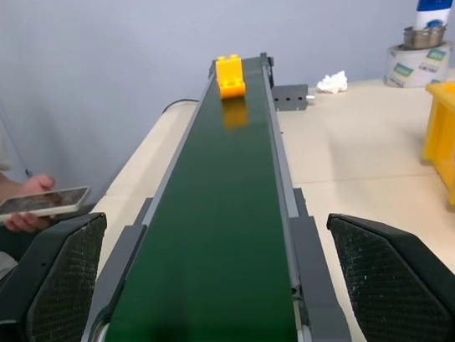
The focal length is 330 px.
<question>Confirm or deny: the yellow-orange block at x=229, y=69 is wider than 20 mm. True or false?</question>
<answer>true</answer>
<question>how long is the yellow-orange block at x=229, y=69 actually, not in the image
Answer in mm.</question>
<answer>50</answer>
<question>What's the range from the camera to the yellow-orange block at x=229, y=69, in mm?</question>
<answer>423</answer>
